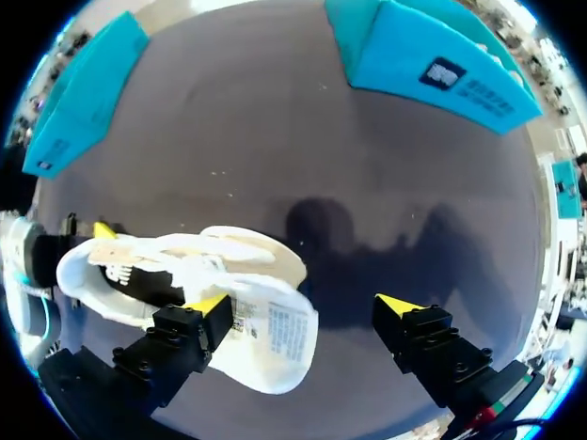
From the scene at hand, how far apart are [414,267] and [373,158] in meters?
0.137

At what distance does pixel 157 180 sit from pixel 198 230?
0.092m

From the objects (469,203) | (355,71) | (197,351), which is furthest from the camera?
(469,203)

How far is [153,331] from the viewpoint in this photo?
0.060 m

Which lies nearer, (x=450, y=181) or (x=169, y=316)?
(x=169, y=316)

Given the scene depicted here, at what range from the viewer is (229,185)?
0.668ft

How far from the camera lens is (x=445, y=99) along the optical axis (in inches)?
7.21

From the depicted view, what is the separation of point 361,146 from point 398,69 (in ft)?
0.372

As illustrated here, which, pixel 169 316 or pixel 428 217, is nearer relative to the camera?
pixel 169 316

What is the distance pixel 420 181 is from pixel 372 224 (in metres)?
0.088

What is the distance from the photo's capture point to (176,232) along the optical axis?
202 mm

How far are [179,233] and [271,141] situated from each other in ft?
0.485

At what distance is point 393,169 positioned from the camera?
0.204 m

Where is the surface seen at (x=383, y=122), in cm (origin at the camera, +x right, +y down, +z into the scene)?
(10.9, -12.2, 20.6)

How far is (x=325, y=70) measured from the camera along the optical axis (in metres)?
0.209

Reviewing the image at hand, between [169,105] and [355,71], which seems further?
[169,105]

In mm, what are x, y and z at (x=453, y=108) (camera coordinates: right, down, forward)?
(248, -180, 196)

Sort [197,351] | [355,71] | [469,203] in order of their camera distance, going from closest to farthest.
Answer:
[197,351] → [355,71] → [469,203]

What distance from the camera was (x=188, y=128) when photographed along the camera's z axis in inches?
8.14

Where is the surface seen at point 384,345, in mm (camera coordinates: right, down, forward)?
(113, 158, 194)

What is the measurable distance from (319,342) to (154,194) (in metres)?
0.268

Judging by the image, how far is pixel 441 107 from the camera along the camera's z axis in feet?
0.673

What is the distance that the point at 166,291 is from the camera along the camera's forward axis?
0.198 m
